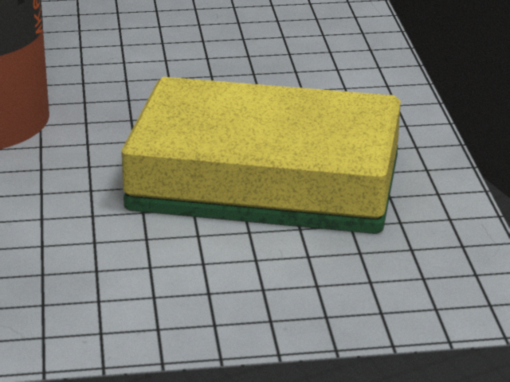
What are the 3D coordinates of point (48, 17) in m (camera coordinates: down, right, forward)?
(-0.082, -0.097, 0.701)

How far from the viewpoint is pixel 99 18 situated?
701 millimetres

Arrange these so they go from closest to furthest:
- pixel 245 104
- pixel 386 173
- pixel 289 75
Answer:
pixel 386 173 < pixel 245 104 < pixel 289 75

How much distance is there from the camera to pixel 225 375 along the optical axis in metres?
0.47

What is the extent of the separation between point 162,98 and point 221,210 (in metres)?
0.06

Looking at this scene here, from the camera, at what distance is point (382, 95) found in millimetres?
573

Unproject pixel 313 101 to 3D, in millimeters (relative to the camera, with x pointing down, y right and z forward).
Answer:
(-34, 22, 568)

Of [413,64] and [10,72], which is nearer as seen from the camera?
[10,72]

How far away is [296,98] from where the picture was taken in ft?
1.87

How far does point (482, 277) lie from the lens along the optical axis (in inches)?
20.16

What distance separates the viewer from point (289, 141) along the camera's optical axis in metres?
0.54

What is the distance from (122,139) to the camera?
1.959 ft

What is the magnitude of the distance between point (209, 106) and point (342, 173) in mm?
68

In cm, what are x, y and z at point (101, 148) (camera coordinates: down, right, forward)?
(-1.7, -6.1, 59.1)

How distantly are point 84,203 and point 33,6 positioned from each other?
0.08m

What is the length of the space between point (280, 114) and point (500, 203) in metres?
0.09

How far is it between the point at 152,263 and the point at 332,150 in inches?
3.03

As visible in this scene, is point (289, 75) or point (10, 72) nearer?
point (10, 72)

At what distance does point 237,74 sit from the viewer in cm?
64.9

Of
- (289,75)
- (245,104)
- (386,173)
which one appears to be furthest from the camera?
(289,75)

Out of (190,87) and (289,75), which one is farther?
(289,75)

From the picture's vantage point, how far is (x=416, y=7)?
277.3 centimetres

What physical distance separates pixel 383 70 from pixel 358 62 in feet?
0.04
